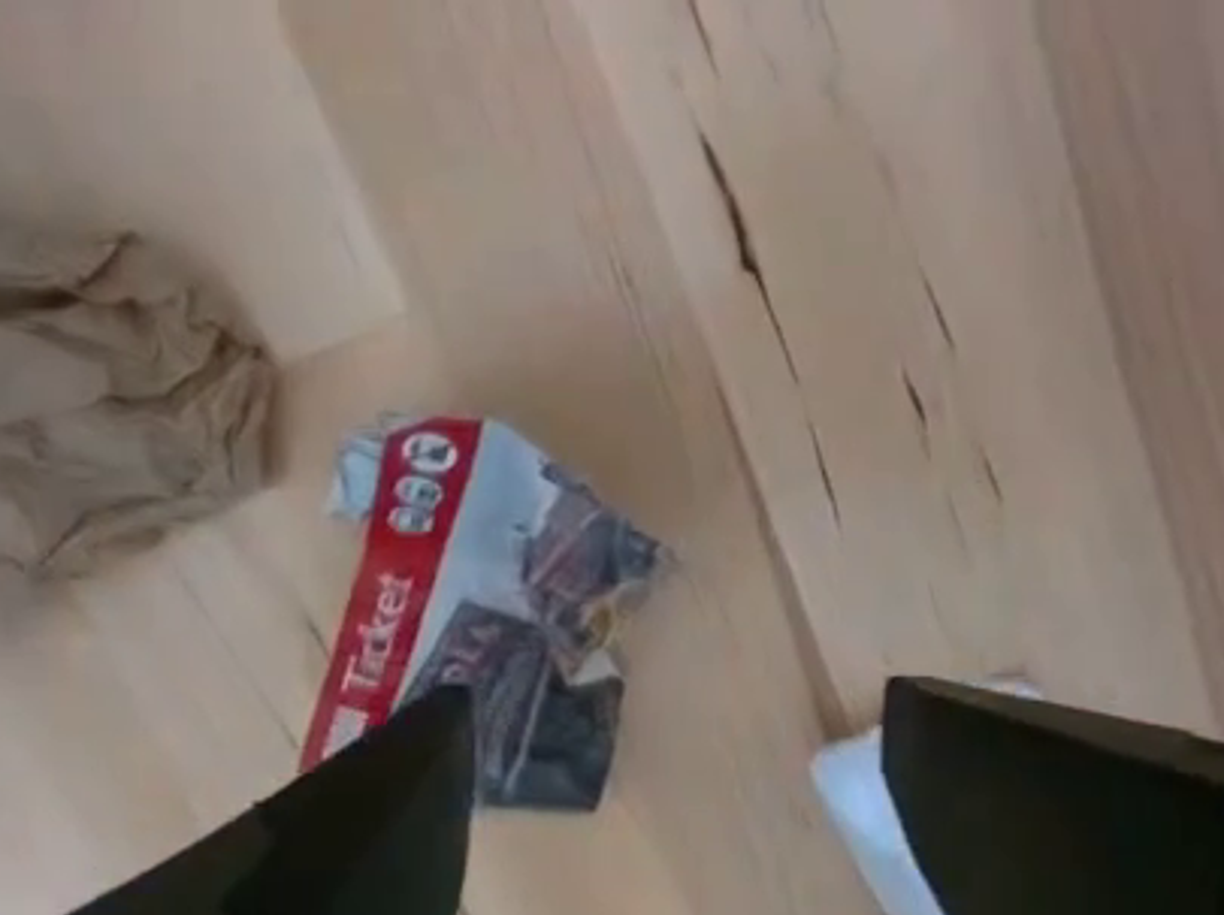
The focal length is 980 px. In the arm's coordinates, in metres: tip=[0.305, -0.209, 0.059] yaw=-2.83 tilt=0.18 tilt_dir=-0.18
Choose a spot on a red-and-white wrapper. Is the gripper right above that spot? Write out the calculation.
Red-and-white wrapper: at (476, 647)
Going straight down, the gripper lands at: (701, 560)
Gap right in the image: about -0.039 m
Gap up in the image: about -0.016 m
Image right, in the arm's axes = (cos(yaw), sin(yaw)) = (cos(-2.83), sin(-2.83)) = (-0.952, -0.307)
Image up, in the arm's axes = (-sin(yaw), cos(yaw)) = (0.307, -0.952)
Move = gap right * image right + gap up * image up = -0.039 * (-0.952, -0.307) + (-0.016) * (0.307, -0.952) = (0.032, 0.027) m
Goal = tip + move = (0.305, -0.209) + (0.032, 0.027) = (0.337, -0.182) m
Distance to move = sqrt(0.032^2 + 0.027^2) = 0.042 m
Lined up (within 0.02 m)? 0.042 >= 0.02, so no
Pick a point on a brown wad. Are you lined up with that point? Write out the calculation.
Brown wad: at (10, 427)
Going straight down, the gripper lands at: (701, 560)
Gap right in the image: about -0.117 m
Gap up in the image: about 0.023 m
Image right, in the arm's axes = (cos(yaw), sin(yaw)) = (cos(-2.83), sin(-2.83)) = (-0.952, -0.307)
Image up, in the arm's axes = (-sin(yaw), cos(yaw)) = (0.307, -0.952)
Move = gap right * image right + gap up * image up = -0.117 * (-0.952, -0.307) + 0.023 * (0.307, -0.952) = (0.118, 0.014) m
Goal = tip + move = (0.305, -0.209) + (0.118, 0.014) = (0.423, -0.195) m
Distance to move = sqrt(0.118^2 + 0.014^2) = 0.119 m
Lined up (within 0.02 m)? 0.119 >= 0.02, so no
